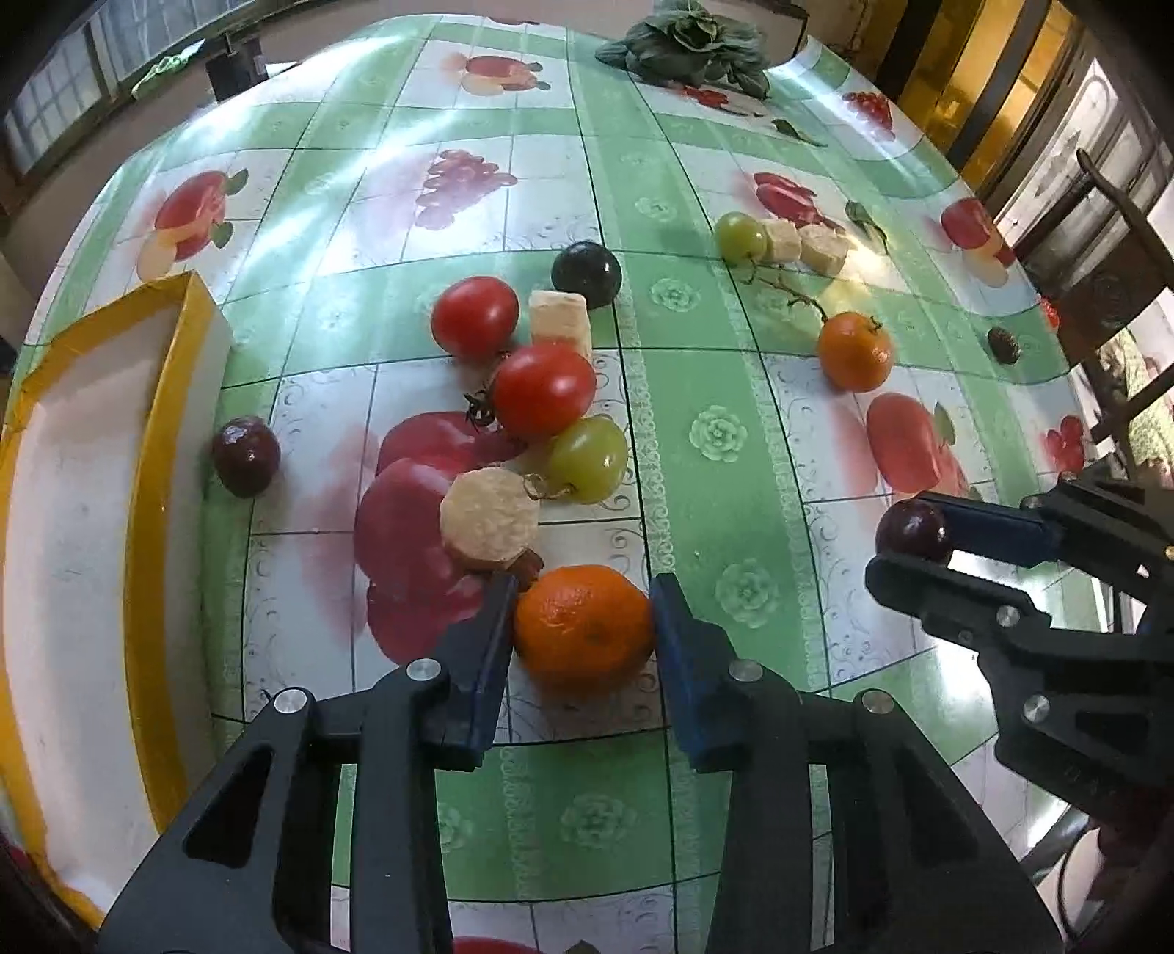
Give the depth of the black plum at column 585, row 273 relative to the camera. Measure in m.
0.162 m.

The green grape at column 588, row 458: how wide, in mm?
27 mm.

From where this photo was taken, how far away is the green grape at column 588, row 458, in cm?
13.3 cm.

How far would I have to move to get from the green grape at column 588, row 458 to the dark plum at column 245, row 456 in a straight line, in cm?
11.7 cm.

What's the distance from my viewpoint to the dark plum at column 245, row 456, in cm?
12.3 cm.

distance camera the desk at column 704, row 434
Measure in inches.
6.3 in.

